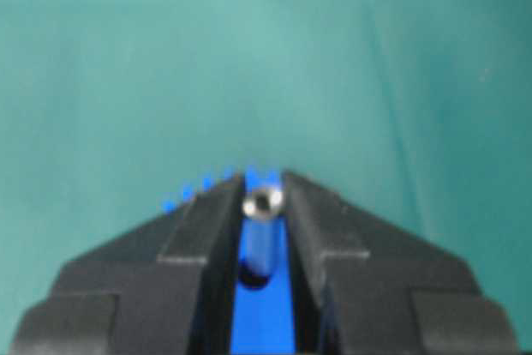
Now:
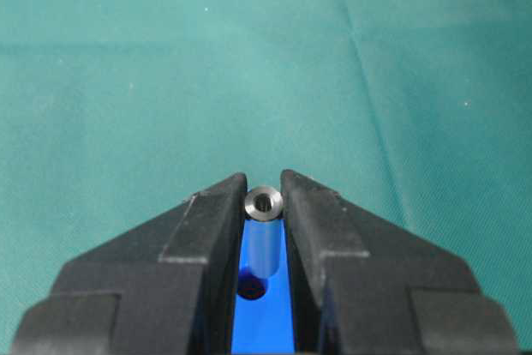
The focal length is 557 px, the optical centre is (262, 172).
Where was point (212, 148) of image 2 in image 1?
[213, 128]
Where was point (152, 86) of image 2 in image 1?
[149, 57]
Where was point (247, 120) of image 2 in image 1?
[250, 96]
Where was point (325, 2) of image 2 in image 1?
out of view
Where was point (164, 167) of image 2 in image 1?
[163, 149]
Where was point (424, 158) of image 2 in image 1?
[439, 139]
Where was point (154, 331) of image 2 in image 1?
on the gripper
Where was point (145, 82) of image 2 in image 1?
[140, 53]
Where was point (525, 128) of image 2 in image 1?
out of view
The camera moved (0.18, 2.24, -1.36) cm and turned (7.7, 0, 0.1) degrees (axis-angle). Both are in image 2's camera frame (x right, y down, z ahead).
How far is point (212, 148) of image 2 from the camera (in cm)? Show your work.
In image 1: (213, 128)
Lens distortion: small
Without the rotation = (213, 128) rotated by (-7.7, 0, -0.1) degrees = (213, 203)
Shift in y = 203 − 148 = 55 px
Pixels from centre = 203 − 172 = 31 px
Depth = (focal length × move down − pixels from centre × move ahead) ÷ shift = (557 × 2.24 − 31 × (-1.36)) ÷ 55 = (1247.68 − (-42.16)) ÷ 55 = 1289.84 ÷ 55 = 23.5 cm
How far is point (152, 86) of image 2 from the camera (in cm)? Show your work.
In image 1: (149, 57)
Lens distortion: small
Without the rotation = (149, 57) rotated by (-7.7, 0, -0.1) degrees = (151, 134)
Shift in y = 134 − 86 = 48 px
Pixels from centre = 134 − 172 = -38 px
Depth = (focal length × move down − pixels from centre × move ahead) ÷ shift = (557 × 2.24 − (-38) × (-1.36)) ÷ 48 = (1247.68 − 51.68) ÷ 48 = 1196 ÷ 48 = 24.9 cm
